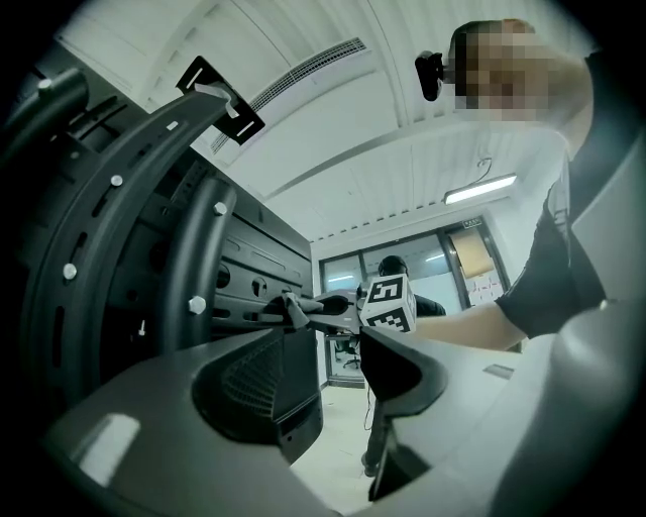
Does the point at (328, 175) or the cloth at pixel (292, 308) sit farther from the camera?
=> point at (328, 175)
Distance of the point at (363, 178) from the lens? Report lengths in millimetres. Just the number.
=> 1802
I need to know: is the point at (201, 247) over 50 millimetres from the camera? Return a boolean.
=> true
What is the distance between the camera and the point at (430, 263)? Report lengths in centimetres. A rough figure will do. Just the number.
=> 257
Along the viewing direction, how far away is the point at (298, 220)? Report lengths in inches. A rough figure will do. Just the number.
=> 102
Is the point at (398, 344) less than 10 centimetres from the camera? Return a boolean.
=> true
